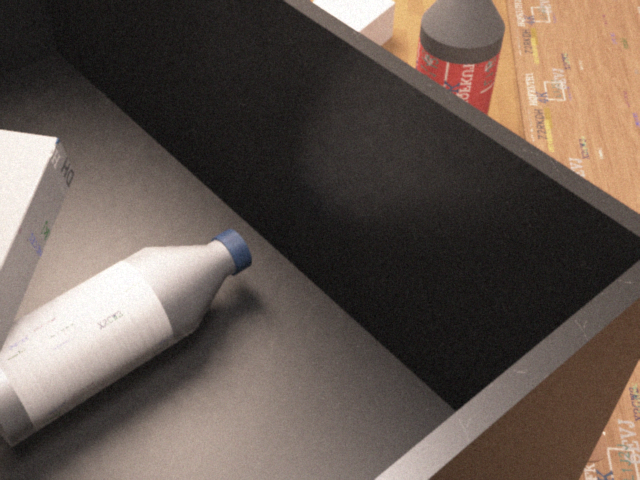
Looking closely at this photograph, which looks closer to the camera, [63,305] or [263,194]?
[63,305]

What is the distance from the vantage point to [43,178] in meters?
0.512

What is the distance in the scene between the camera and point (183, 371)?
0.564 m

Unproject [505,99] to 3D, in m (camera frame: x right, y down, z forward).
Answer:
(0.166, -0.126, 0.770)

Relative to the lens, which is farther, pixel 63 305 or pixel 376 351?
pixel 376 351

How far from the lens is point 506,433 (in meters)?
0.315

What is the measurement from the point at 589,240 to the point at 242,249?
26.5cm

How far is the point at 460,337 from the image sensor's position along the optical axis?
50.0 cm

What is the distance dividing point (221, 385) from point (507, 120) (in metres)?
0.359

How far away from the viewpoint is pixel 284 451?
52.6 cm

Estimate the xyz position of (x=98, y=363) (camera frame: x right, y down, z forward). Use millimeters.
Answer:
(-133, 74, 515)

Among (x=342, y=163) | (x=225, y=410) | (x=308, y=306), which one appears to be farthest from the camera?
(x=308, y=306)

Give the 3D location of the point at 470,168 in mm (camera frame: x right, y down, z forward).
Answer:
(73, -35, 418)

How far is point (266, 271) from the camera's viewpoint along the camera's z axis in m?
0.624

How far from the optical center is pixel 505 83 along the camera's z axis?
0.786 meters

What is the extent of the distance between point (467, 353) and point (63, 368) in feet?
0.777

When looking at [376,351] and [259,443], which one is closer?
[259,443]

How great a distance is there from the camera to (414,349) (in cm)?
54.9

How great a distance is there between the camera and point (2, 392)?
0.486 metres

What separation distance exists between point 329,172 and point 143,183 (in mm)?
218

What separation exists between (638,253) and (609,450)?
3.576 feet

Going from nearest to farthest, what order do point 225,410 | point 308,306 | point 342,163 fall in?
point 342,163
point 225,410
point 308,306

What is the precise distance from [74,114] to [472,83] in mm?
339
